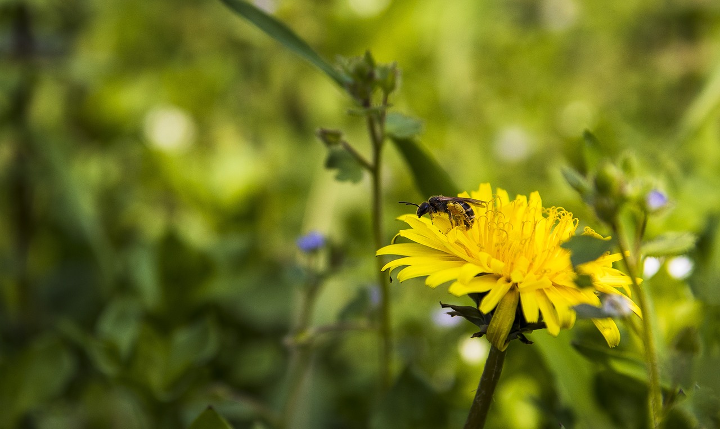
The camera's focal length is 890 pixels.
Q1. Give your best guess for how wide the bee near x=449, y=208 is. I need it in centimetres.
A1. 0.3 centimetres

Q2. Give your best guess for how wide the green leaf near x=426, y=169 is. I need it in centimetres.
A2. 0.4 centimetres

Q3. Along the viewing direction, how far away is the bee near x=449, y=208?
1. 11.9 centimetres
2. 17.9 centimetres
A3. 1. 11.9 centimetres

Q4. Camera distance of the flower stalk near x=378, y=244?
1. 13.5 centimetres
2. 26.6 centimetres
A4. 1. 13.5 centimetres

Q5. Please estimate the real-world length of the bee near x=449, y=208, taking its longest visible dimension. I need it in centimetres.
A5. 1.1 centimetres

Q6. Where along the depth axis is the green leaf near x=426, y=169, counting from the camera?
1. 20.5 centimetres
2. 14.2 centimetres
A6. 2. 14.2 centimetres

